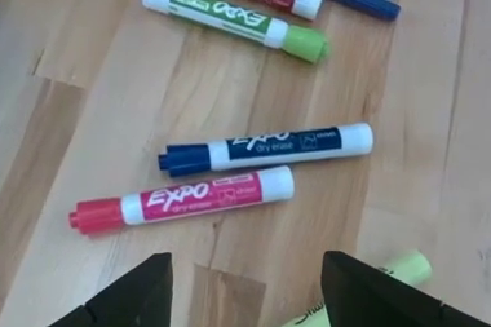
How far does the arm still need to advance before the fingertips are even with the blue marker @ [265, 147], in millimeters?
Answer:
131
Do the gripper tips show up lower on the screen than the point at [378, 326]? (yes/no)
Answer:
no
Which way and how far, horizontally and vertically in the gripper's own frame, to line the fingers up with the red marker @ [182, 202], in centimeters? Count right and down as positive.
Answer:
[-2.7, 2.1]
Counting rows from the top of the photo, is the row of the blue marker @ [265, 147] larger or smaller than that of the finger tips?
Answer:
smaller
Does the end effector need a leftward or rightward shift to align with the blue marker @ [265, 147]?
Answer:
right
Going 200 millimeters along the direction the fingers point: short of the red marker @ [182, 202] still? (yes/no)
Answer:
no
